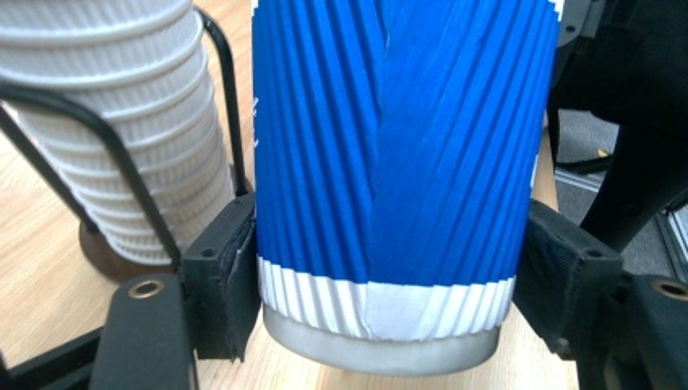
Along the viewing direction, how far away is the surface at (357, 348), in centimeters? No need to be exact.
~6cm
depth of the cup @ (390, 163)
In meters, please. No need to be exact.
~0.06m
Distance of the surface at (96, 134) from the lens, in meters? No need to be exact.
~0.12m
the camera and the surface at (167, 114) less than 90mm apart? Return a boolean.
false
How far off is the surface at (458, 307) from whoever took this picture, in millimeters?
~63mm
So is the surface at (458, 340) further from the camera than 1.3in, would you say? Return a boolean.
true
